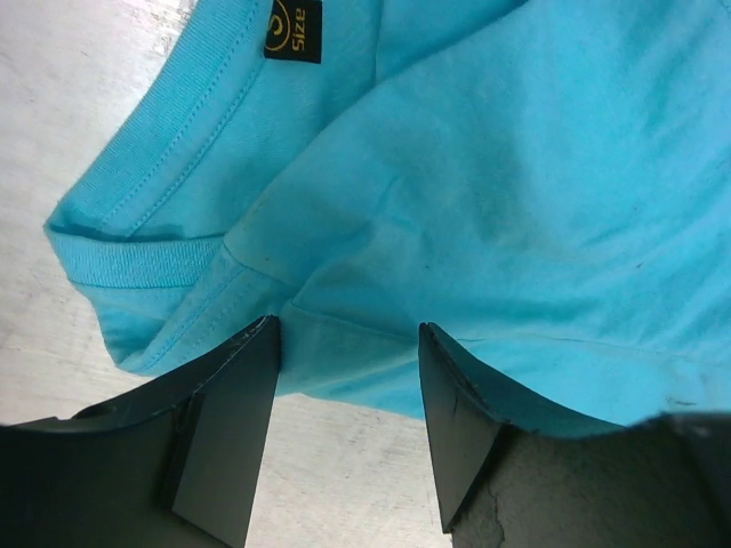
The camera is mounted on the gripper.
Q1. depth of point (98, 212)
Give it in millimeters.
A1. approximately 145 millimetres

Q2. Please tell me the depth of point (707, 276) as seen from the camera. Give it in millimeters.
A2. approximately 184 millimetres

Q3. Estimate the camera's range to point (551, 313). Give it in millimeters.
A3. approximately 178 millimetres

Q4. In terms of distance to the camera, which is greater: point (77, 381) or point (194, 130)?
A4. point (77, 381)

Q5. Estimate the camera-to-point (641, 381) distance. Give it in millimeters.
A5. approximately 205 millimetres

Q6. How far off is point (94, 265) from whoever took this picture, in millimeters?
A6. approximately 148 millimetres

